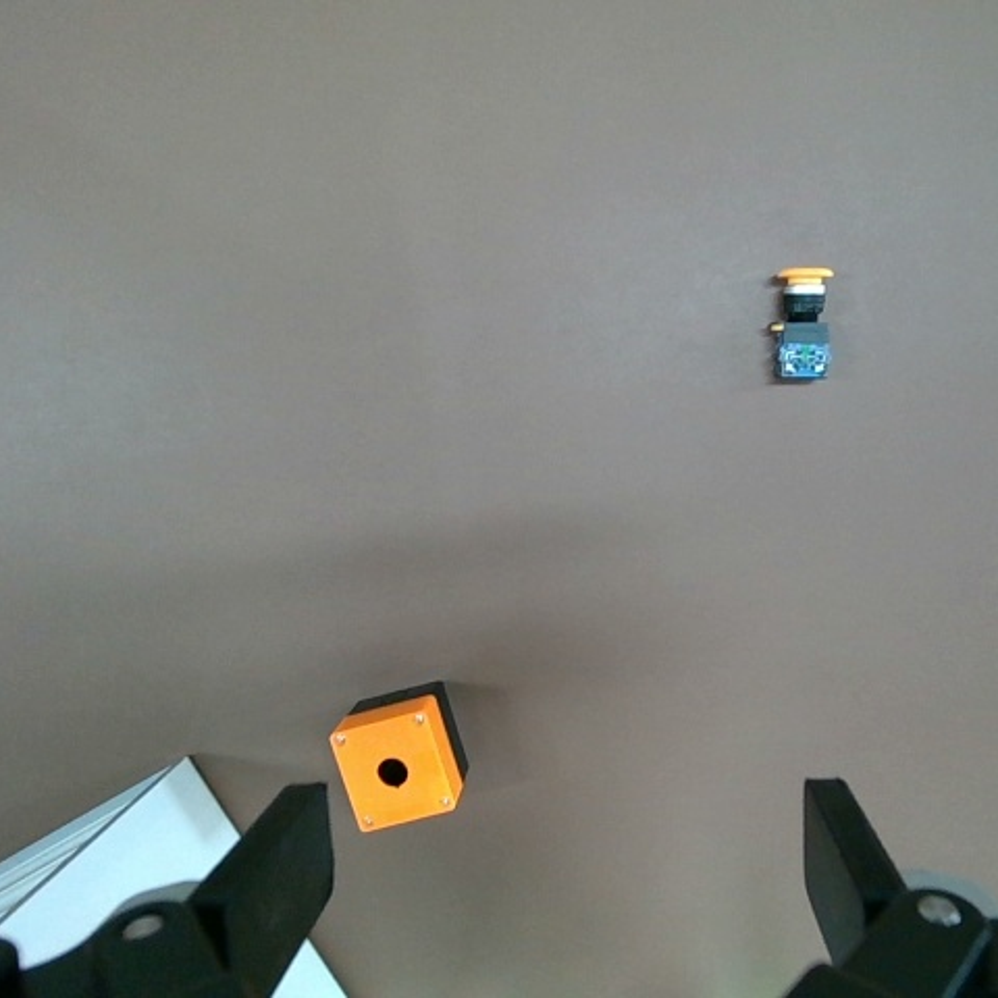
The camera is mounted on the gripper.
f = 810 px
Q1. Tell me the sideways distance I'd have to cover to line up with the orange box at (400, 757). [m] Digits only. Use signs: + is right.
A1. -0.141

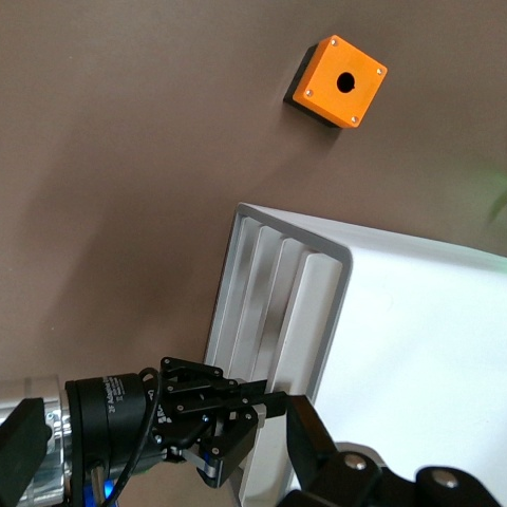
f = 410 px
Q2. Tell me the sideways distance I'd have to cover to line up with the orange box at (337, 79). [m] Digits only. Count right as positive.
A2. +0.173

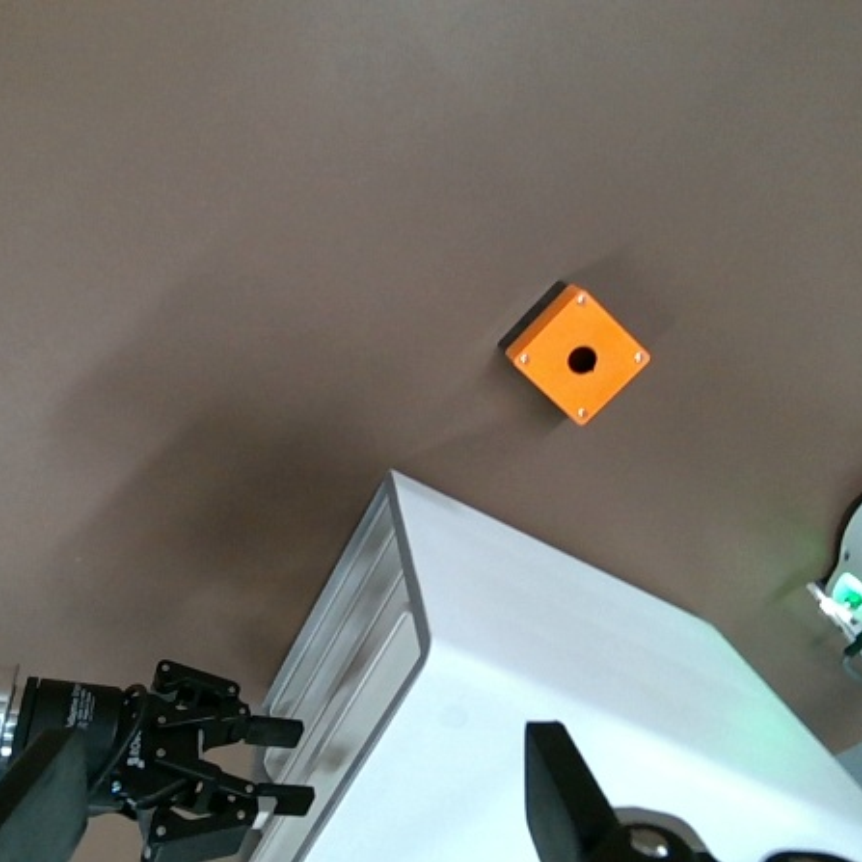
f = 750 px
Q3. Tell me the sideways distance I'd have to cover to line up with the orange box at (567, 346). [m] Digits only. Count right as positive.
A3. +0.171

